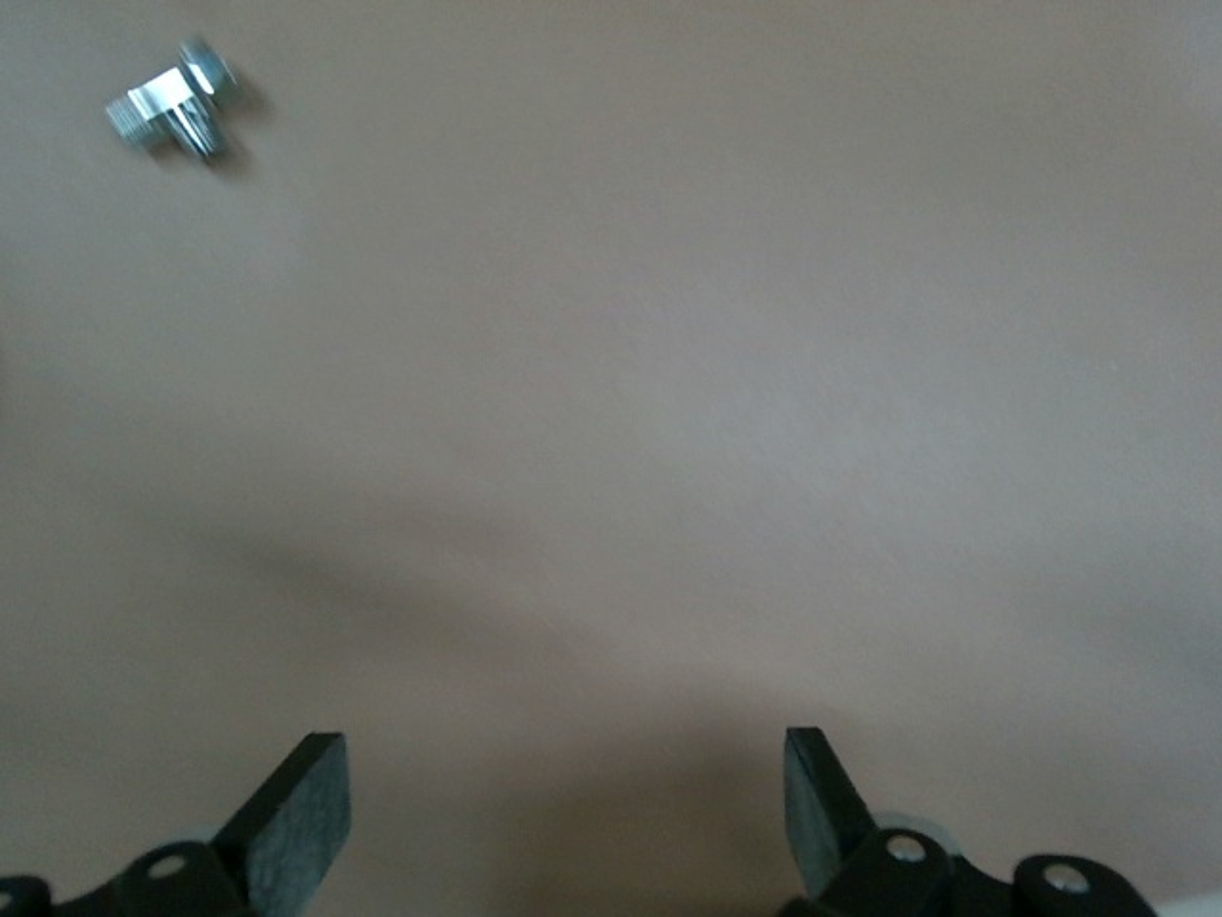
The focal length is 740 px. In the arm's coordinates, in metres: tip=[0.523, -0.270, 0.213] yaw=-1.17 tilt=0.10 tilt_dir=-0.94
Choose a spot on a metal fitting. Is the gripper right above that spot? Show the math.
Metal fitting: at (178, 106)
Spot straight below the gripper: (557, 560)
Offset right in the picture ≈ -0.167 m
Offset up in the picture ≈ 0.219 m
Picture right, in the arm's axes = (cos(yaw), sin(yaw)) = (cos(-1.17), sin(-1.17)) = (0.390, -0.921)
Picture up, in the arm's axes = (-sin(yaw), cos(yaw)) = (0.921, 0.390)
Move = offset right * picture right + offset up * picture up = -0.167 * (0.390, -0.921) + 0.219 * (0.921, 0.390) = (0.137, 0.239) m
New position = tip + move = (0.523, -0.270) + (0.137, 0.239) = (0.660, -0.031) m
Length of the move = sqrt(0.137^2 + 0.239^2) = 0.275 m
Lined up (within 0.02 m)? 0.275 >= 0.02, so no
